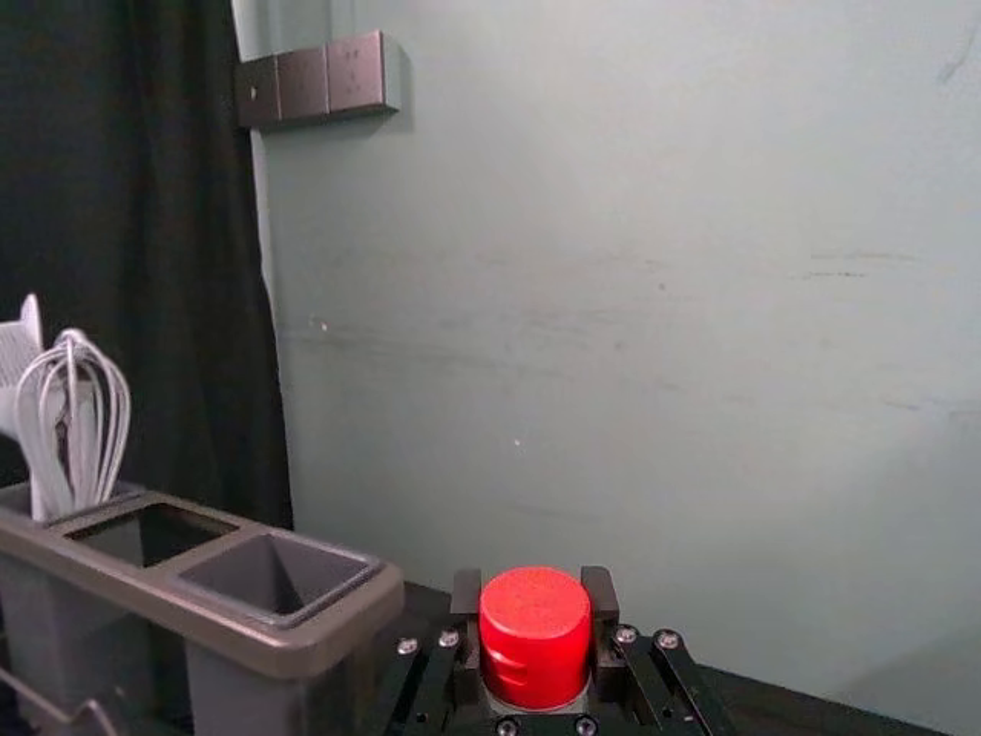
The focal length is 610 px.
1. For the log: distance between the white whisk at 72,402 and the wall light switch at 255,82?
About 70.0 cm.
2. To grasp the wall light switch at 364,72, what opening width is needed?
9.4 cm or so.
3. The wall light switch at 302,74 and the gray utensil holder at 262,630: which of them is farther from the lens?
The wall light switch is further away.
